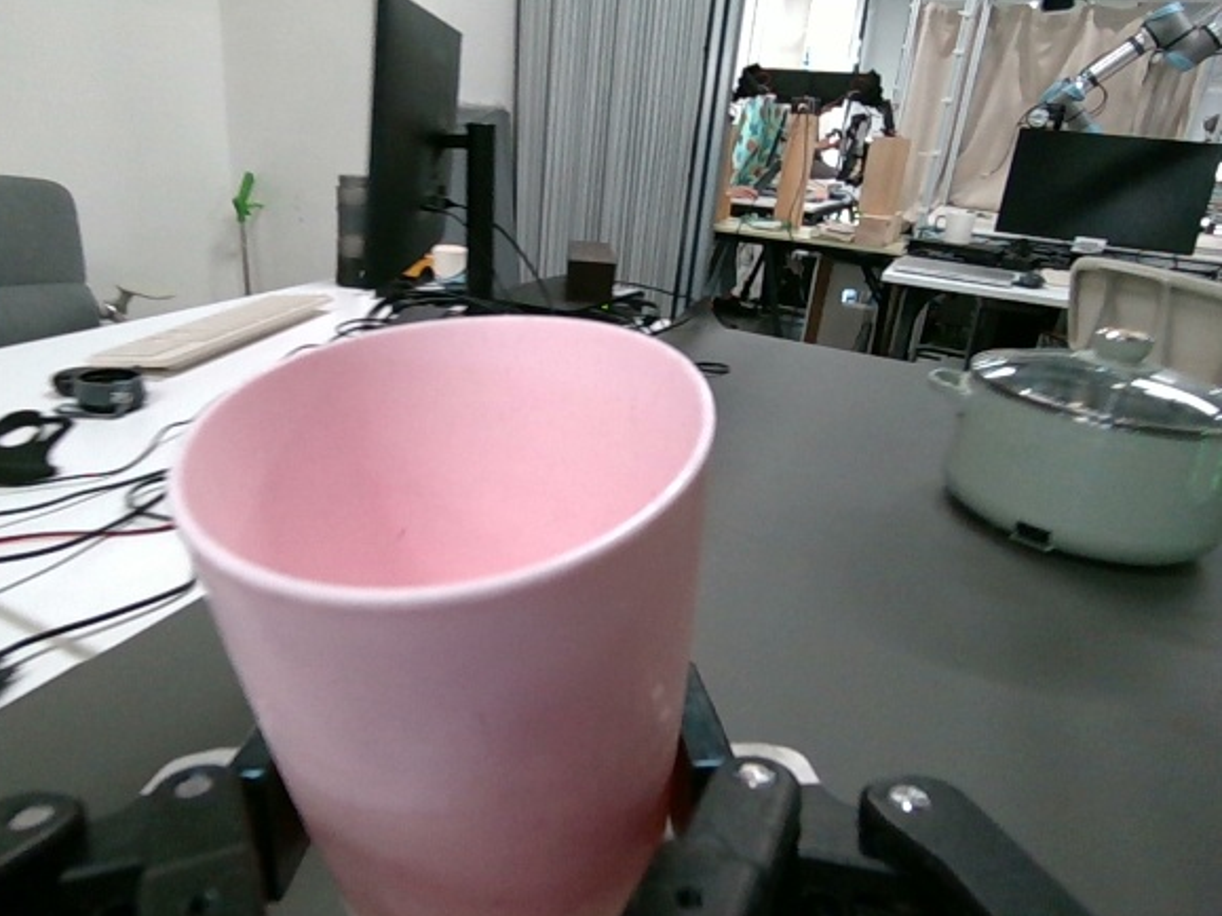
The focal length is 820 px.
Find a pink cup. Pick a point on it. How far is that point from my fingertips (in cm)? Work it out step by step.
Where the fingertips would meet: at (502, 735), depth ≈ 16.4 cm
Pink cup: at (442, 518), depth ≈ 14.9 cm
Forward = object depth - fingertip depth = 14.9 - 16.4 = -1.5 cm
Right of the fingertips ≈ -1.0 cm
Down from the fingertips ≈ -4.6 cm
Straight-line distance = sqrt(forward^2 + right^2 + down^2) = sqrt((-1.5)^2 + (-1.0)^2 + (-4.6)^2) = 4.9 cm
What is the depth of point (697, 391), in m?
0.111
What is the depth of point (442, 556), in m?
0.151
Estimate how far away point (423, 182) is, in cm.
106.3
